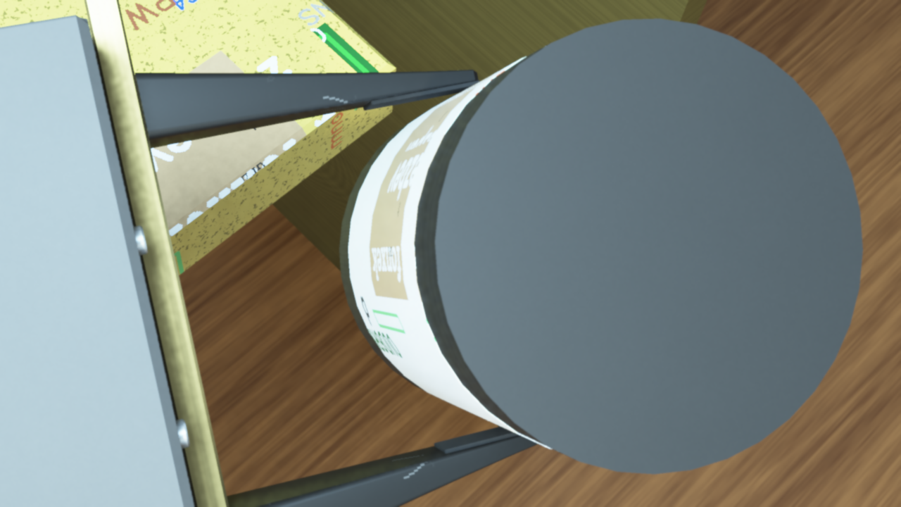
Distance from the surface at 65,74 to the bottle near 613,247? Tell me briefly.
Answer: It's about 9.5 cm.
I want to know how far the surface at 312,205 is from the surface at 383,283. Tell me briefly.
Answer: About 89.7 cm apart.
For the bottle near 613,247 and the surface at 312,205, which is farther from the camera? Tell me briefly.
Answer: The surface at 312,205 lies farther out.
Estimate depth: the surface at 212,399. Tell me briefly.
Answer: It's roughly 110.3 cm from the lens.
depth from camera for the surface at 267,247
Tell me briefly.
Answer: Estimated at 117.3 cm.
